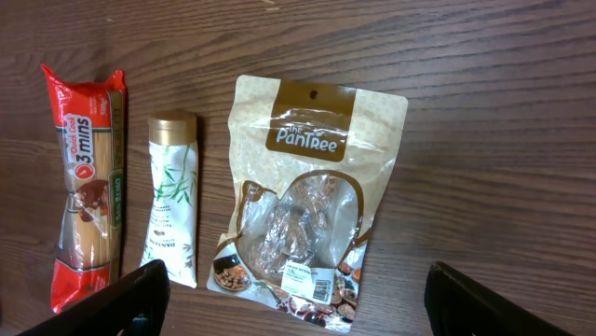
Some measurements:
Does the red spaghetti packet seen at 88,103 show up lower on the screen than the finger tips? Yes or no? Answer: no
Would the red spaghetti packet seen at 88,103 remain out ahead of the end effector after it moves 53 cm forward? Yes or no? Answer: no
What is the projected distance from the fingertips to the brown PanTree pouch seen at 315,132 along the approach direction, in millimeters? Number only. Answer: 181
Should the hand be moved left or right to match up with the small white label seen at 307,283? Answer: right
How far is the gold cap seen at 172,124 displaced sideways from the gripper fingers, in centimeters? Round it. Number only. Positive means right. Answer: -12
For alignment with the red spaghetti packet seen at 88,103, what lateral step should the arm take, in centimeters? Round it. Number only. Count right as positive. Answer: -23
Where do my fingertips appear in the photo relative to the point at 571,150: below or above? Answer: below
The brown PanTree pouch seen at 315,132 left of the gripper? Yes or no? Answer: no
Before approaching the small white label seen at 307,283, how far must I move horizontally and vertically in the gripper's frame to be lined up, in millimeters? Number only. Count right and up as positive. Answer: (11, -148)
